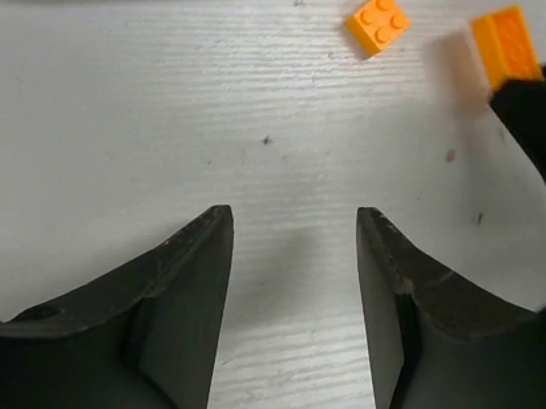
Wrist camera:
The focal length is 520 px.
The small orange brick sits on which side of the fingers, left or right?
right
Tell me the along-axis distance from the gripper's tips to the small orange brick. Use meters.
0.066 m
